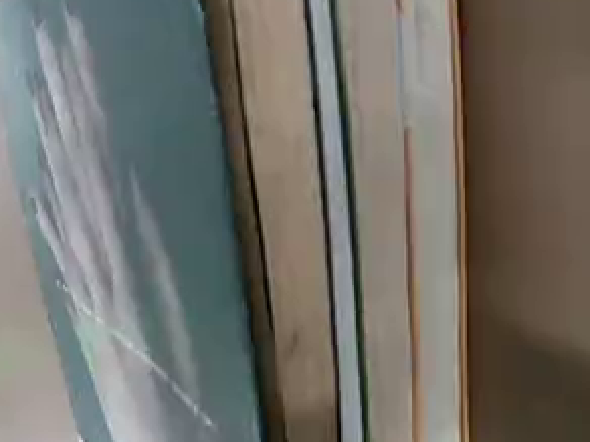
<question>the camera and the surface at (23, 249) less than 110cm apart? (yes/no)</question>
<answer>Yes.</answer>
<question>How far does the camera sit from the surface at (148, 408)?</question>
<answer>Around 19cm.</answer>
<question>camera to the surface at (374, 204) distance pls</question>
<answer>Around 16cm.</answer>
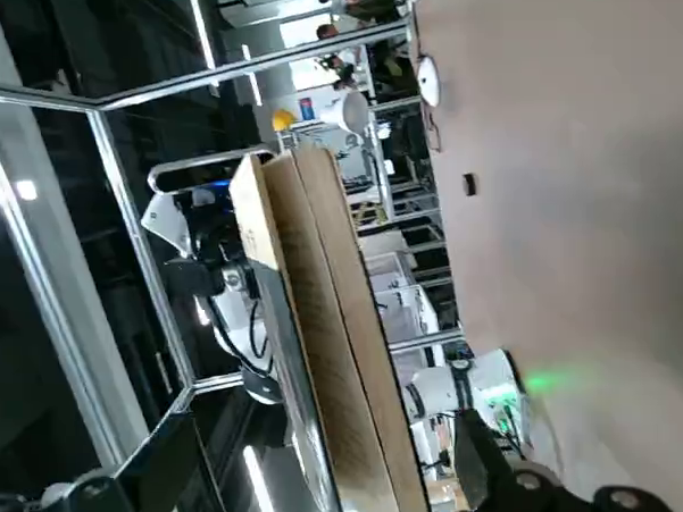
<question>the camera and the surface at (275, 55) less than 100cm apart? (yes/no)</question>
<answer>No.</answer>
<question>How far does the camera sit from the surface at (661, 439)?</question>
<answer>Around 48cm.</answer>
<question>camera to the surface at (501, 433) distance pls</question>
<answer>Around 105cm.</answer>
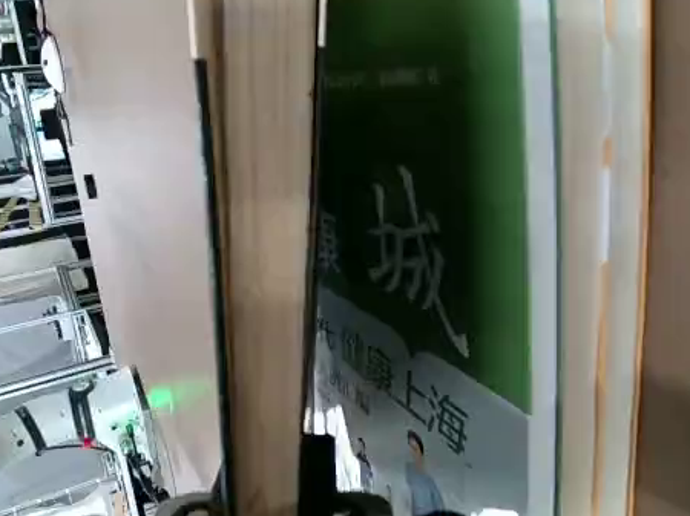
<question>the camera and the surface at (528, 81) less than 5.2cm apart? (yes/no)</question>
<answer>No.</answer>
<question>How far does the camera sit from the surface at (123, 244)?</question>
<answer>Around 109cm.</answer>
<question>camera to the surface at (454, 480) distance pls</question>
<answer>Around 18cm.</answer>
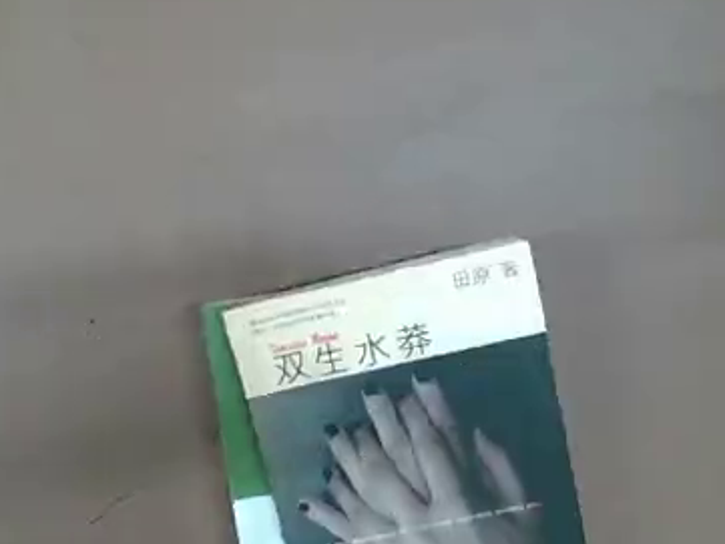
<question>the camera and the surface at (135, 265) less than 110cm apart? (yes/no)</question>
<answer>Yes.</answer>
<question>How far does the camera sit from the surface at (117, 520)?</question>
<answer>Around 47cm.</answer>
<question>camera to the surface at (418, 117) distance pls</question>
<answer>Around 47cm.</answer>
